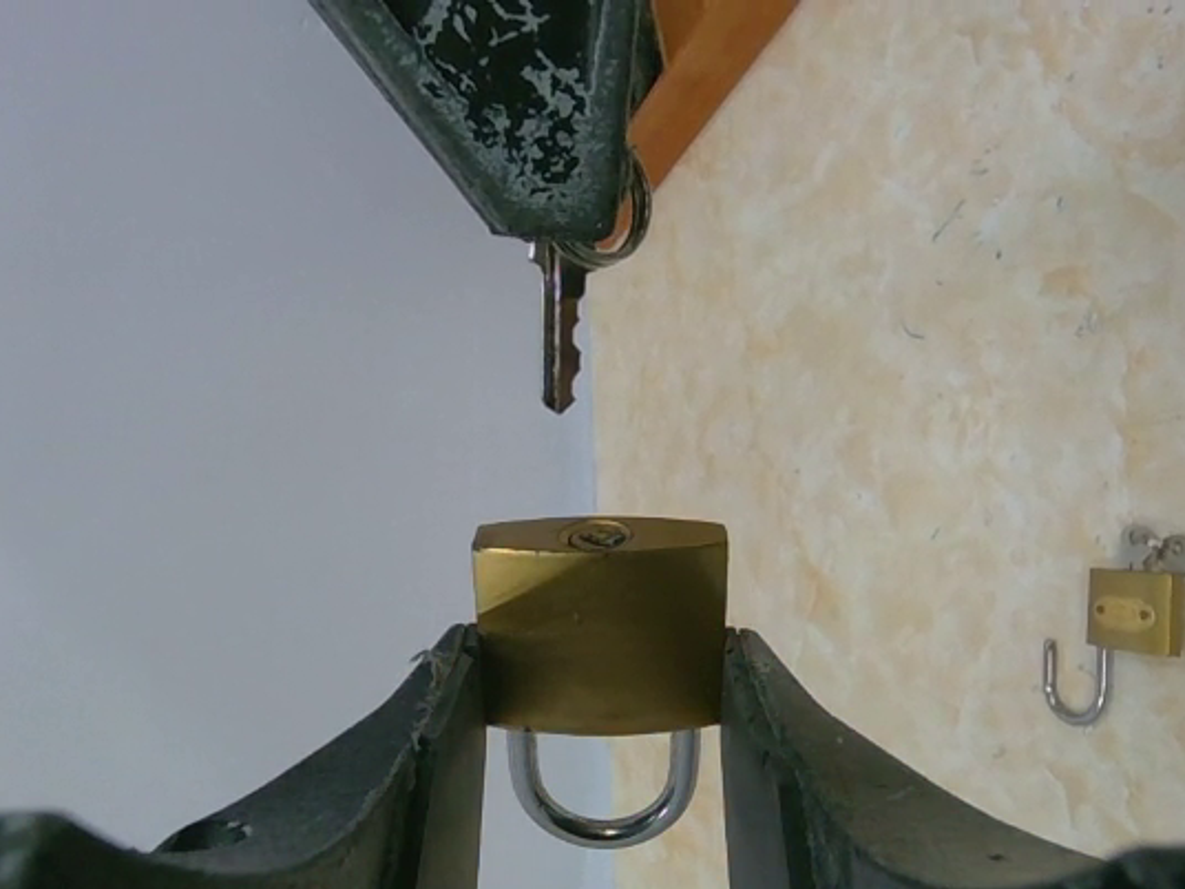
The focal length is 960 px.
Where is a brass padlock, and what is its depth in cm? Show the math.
Position in the image: (602, 591)
Edges: (478, 626), (724, 626)
Span in the image = 724 - 478 = 246 px
Actual span ≈ 3.5 cm
Distance = focal length × actual span / span in the image = 960 × 3.5 / 246 = 13.7 cm
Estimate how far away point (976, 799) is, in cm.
43.6
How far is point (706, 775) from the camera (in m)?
0.623
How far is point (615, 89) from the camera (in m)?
0.096
